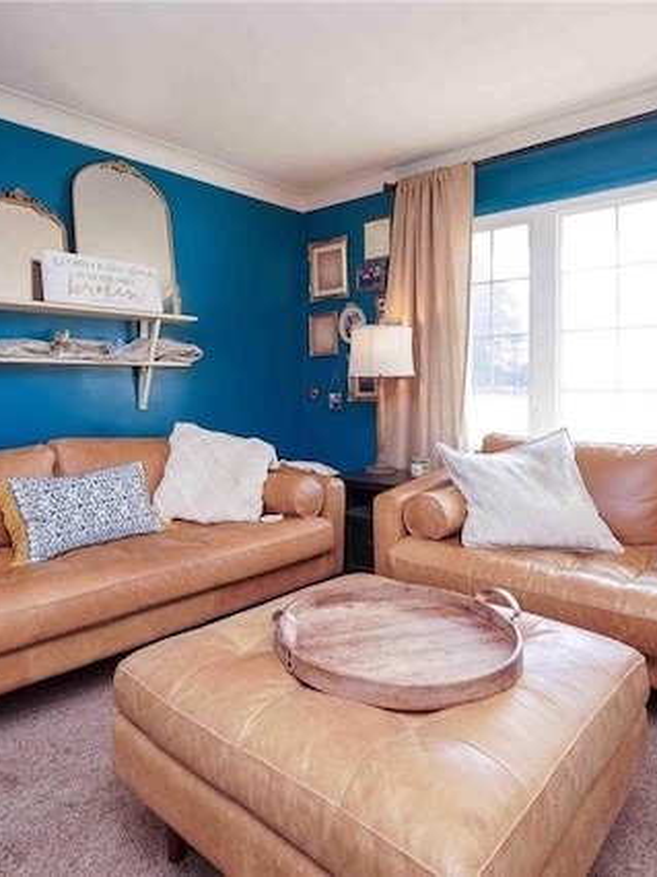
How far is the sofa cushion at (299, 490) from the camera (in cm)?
281.8
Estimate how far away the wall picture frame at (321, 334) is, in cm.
395.1
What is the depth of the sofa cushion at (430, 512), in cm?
240.6
